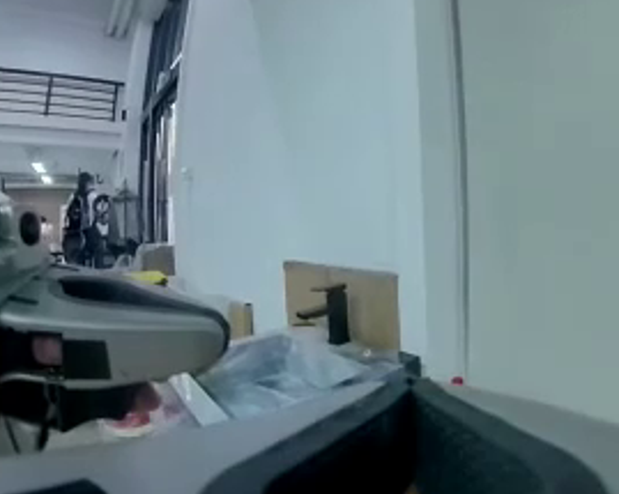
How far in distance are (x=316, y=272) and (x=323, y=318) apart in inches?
6.50

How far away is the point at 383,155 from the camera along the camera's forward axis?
964 millimetres

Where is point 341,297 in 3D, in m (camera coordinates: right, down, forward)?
(0.088, 0.144, 0.986)

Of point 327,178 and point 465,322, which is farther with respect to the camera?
point 327,178

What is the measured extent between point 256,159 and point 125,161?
5.193 m

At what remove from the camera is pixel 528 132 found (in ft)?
2.433

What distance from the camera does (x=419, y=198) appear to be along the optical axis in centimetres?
83.3

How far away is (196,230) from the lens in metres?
2.369

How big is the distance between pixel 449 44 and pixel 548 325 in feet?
2.867

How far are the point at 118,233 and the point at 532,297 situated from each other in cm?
533.7

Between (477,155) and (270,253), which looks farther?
(270,253)

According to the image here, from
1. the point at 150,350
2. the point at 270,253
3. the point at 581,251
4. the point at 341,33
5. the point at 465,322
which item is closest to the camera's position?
the point at 150,350

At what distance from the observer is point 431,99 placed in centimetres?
84.6

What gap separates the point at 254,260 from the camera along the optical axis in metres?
1.665

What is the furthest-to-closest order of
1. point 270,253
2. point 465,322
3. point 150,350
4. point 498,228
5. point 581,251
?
point 270,253, point 465,322, point 498,228, point 581,251, point 150,350

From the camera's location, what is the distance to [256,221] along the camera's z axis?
1.634 meters

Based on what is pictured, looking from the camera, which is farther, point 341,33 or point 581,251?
point 341,33

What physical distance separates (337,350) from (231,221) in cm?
112.0

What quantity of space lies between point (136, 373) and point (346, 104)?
1088mm

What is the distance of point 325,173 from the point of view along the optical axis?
3.911 feet

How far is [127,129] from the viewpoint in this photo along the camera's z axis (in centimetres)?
588.3

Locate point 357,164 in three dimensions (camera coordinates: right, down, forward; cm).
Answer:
(14.4, -25.7, 105.3)

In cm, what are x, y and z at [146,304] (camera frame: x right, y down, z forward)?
(-9.1, 3.2, 19.5)
